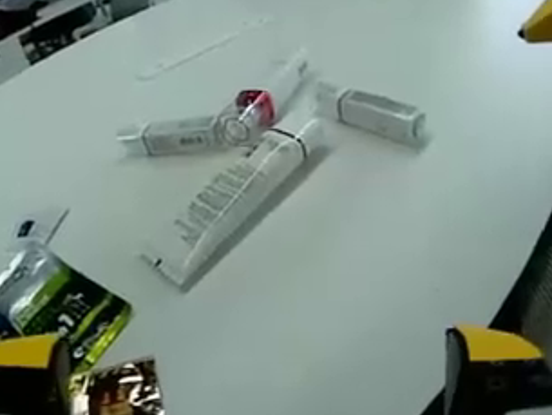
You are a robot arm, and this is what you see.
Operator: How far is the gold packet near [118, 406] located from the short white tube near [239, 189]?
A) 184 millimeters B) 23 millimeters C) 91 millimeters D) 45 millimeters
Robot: A
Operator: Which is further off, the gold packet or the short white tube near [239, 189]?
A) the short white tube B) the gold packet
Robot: A
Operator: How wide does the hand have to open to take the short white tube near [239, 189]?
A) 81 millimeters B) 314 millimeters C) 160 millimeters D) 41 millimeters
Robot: D
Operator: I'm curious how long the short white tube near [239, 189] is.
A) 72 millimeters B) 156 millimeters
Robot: B
